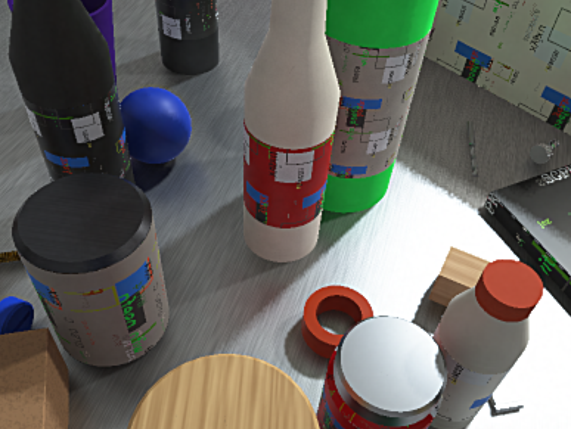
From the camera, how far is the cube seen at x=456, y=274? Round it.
41 cm
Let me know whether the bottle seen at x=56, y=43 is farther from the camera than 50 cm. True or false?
False
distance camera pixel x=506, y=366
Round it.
30 cm
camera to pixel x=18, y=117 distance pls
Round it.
54 cm
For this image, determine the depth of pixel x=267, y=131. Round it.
36 cm
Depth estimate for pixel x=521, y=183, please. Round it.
50 cm
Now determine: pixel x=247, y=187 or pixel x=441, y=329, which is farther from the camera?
Pixel x=247, y=187
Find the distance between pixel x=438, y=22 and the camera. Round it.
62 cm
